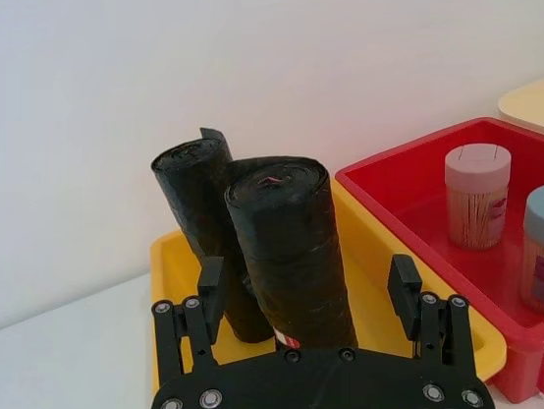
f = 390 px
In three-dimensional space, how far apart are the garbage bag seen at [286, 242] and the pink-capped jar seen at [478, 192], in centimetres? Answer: 19.1 centimetres
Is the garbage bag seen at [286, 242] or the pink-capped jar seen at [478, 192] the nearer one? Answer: the garbage bag
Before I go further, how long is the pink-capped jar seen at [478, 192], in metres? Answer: 0.085 metres
